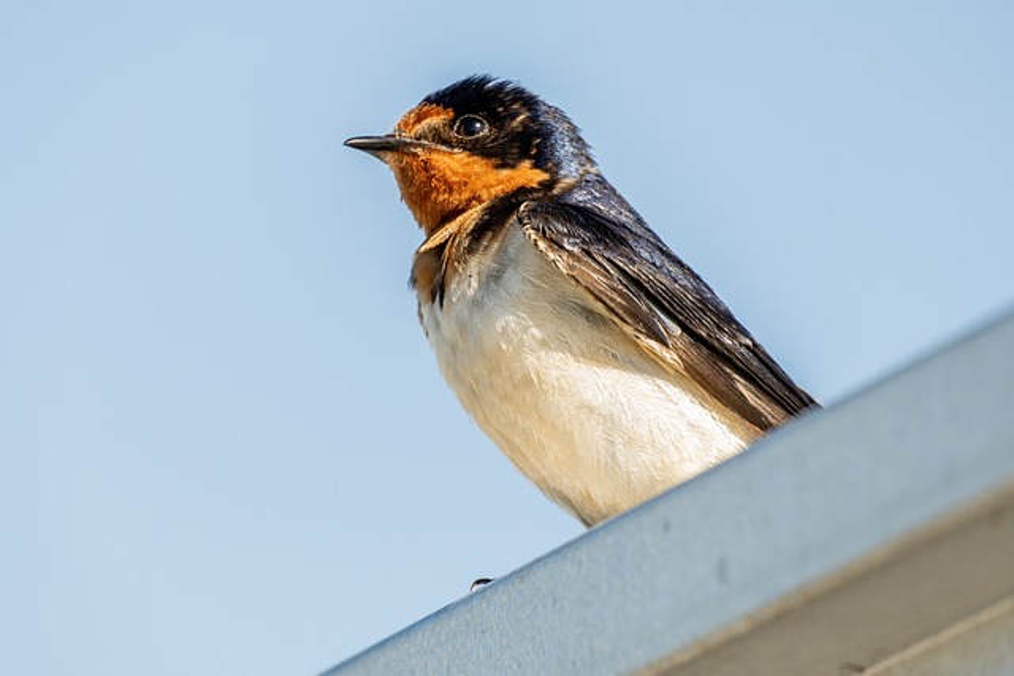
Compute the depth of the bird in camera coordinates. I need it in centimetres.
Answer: 36.3 cm
